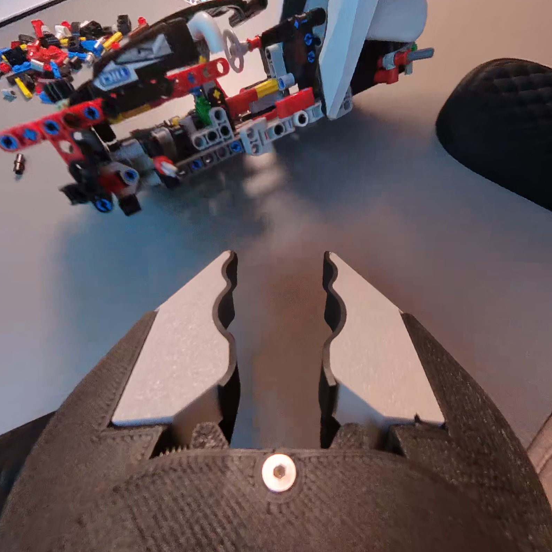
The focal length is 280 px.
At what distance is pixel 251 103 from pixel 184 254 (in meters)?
0.103

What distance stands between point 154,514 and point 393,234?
0.196 m

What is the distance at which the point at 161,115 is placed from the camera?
0.237 meters

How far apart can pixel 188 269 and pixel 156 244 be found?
1.17 inches

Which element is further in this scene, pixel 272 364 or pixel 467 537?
pixel 272 364

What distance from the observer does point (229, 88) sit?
9.83 inches

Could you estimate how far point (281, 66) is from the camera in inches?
6.80

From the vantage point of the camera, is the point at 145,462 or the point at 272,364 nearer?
the point at 145,462

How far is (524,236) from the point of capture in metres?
0.197

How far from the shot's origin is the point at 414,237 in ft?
0.646

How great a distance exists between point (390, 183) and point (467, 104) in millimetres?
90

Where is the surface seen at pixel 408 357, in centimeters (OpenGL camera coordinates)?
(3.7, -2.3, -7.7)

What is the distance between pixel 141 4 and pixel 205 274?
0.348 m

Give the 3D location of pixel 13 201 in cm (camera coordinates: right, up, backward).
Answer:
(-18.6, 5.3, -20.4)

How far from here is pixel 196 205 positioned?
205 millimetres

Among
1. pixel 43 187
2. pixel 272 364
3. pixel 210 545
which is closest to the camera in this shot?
pixel 210 545

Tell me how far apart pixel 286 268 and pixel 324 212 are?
0.052m

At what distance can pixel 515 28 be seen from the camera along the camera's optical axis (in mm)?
287

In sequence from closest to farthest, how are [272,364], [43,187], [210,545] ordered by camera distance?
1. [210,545]
2. [272,364]
3. [43,187]

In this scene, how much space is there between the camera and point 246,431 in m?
0.151

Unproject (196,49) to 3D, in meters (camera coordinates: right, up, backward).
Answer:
(-0.035, 0.099, -0.126)

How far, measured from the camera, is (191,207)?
0.204 m
